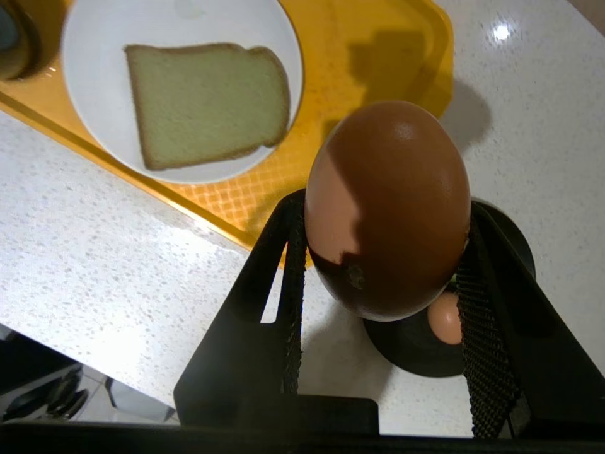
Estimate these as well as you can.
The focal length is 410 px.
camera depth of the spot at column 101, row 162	0.386 metres
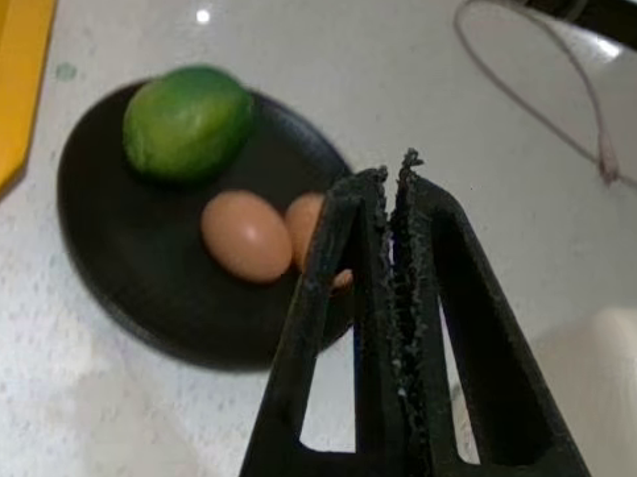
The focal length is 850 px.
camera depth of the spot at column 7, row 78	0.474 metres
